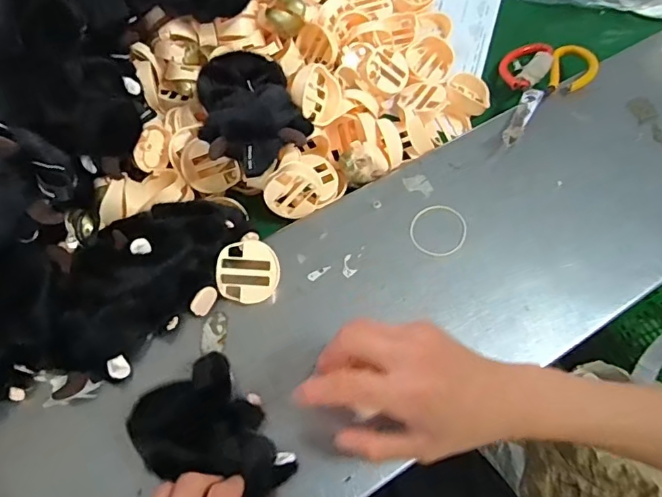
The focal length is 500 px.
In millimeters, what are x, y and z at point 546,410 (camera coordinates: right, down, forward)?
(147, 111, 342)

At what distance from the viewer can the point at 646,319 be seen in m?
0.80

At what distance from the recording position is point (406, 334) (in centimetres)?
34.5

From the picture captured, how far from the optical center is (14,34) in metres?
0.36

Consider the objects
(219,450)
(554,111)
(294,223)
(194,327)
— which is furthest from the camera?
(554,111)

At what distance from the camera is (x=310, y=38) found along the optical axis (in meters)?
0.59

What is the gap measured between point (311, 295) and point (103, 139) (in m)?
0.24

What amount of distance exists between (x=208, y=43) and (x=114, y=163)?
0.619 feet

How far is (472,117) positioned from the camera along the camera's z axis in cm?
60.0

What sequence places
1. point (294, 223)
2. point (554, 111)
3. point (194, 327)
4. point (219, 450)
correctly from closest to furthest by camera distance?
point (219, 450) < point (194, 327) < point (294, 223) < point (554, 111)

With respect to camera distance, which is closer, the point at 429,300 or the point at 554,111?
the point at 429,300

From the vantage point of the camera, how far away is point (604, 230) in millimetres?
510

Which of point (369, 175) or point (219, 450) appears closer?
point (219, 450)

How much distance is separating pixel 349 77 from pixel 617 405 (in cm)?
41.8

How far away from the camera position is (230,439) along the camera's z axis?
0.37 metres

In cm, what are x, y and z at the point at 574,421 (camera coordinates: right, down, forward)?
(16.9, 12.0, 34.7)

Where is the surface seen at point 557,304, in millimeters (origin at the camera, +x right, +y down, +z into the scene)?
(213, 53, 469)

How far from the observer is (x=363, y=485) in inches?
15.62

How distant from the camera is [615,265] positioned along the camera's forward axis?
498 mm

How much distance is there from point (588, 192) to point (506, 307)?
165 millimetres

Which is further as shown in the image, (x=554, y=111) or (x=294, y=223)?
(x=554, y=111)

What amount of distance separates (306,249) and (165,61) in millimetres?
265

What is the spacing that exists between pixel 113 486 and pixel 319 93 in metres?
0.40
